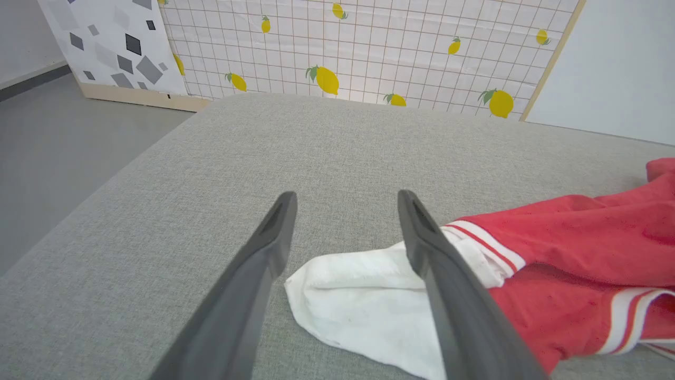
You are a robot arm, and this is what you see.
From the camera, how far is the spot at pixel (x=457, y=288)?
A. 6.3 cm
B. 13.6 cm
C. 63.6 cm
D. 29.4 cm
A
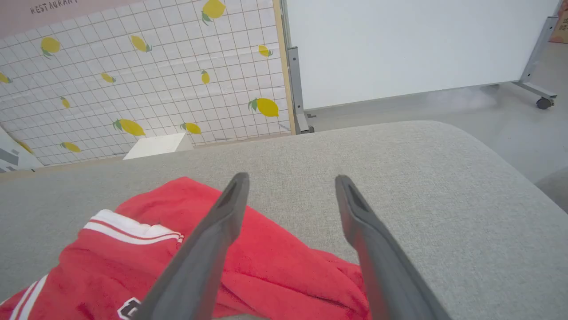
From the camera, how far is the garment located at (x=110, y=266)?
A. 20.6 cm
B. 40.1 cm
A
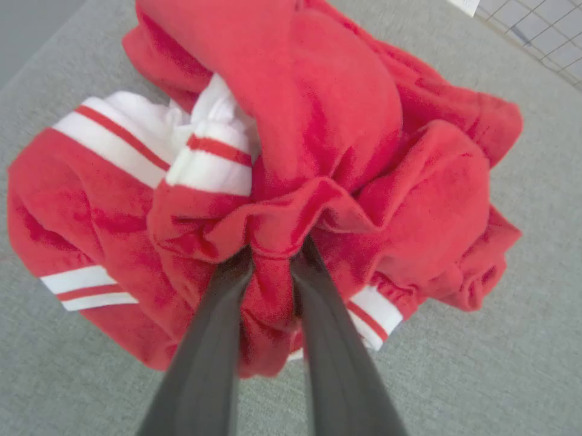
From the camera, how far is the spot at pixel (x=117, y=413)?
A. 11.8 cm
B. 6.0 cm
A
